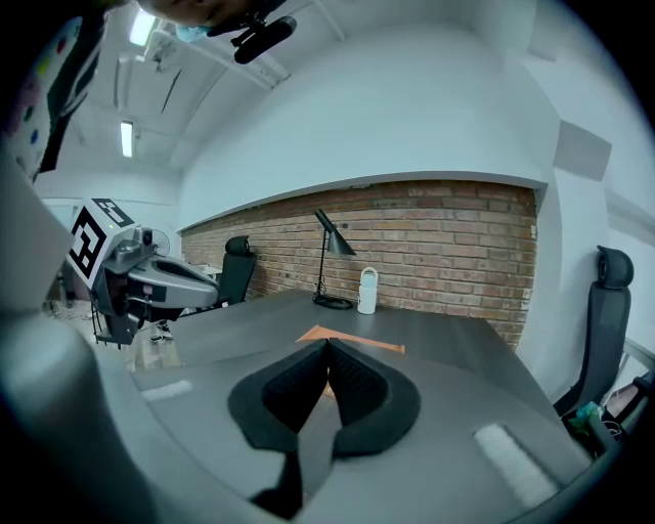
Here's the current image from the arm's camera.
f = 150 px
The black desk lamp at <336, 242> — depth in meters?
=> 0.775m
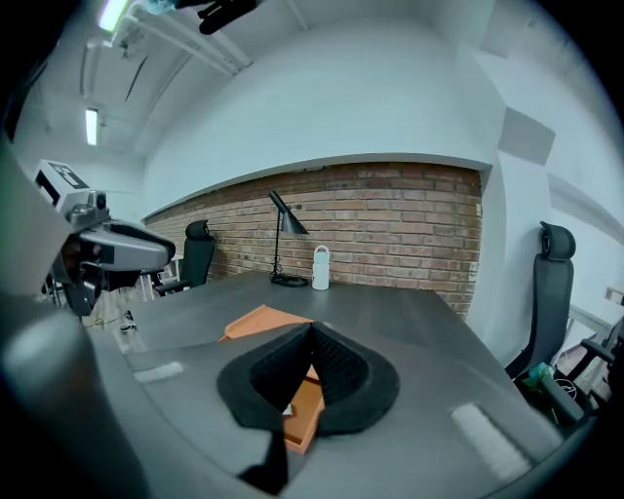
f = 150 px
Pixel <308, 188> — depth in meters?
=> 0.881m
